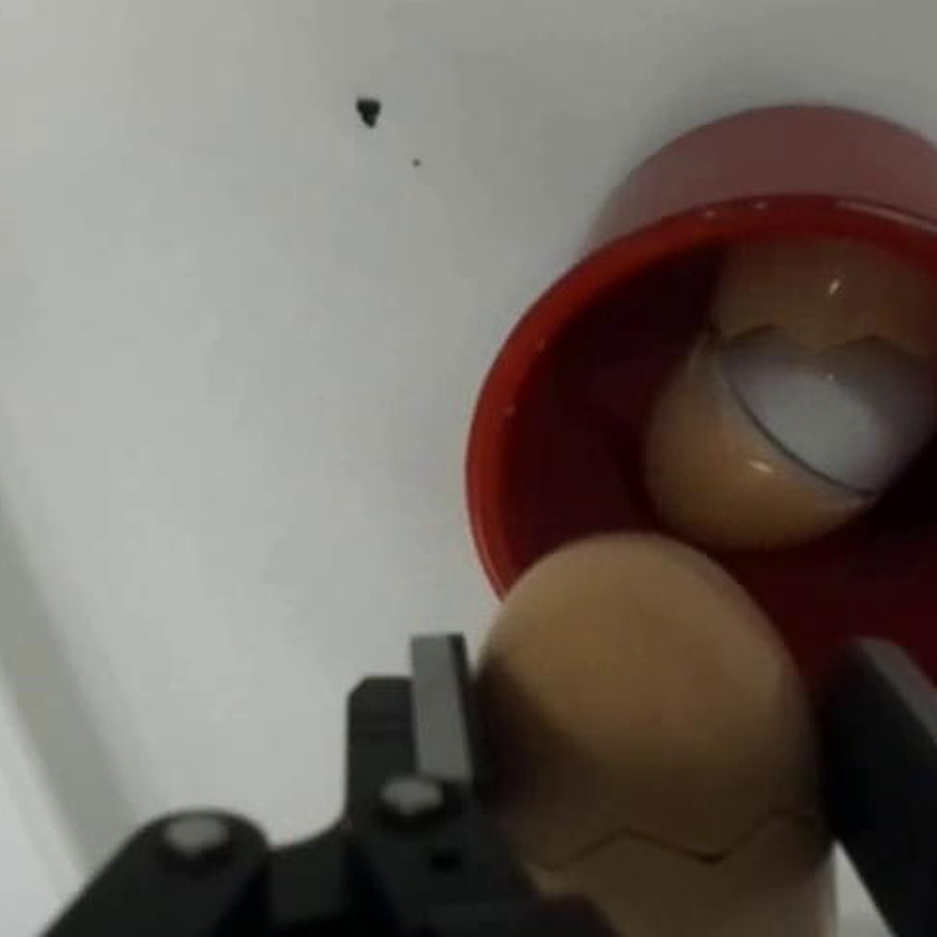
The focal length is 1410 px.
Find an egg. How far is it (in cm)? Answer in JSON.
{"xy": [807, 389], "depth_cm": 23.5}
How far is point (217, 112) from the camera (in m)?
0.31
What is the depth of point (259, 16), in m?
0.30
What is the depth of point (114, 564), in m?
0.39
